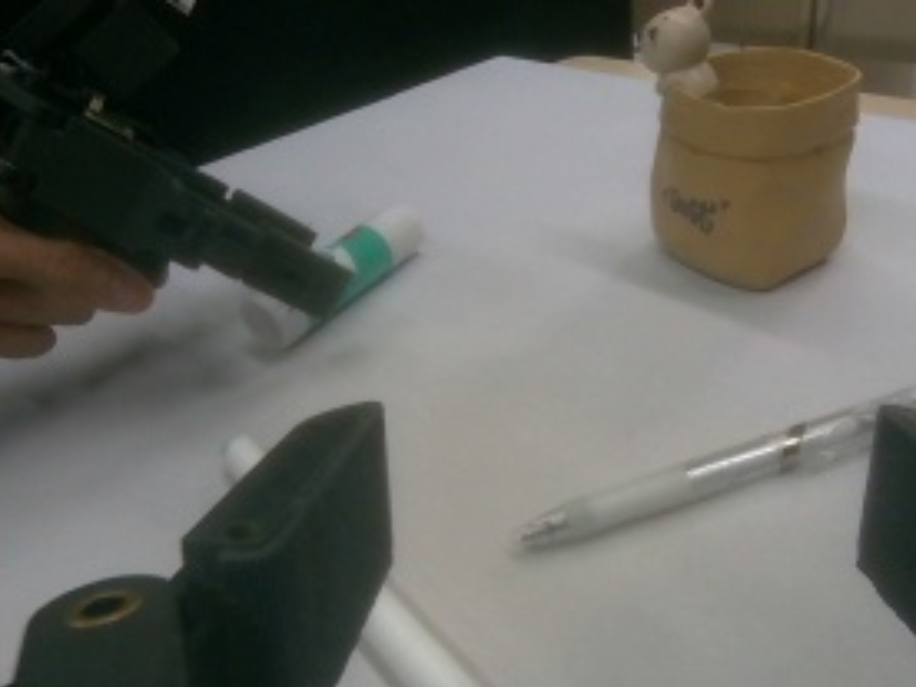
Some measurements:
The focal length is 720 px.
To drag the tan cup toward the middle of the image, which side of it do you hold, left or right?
left

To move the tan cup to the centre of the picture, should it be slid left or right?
left

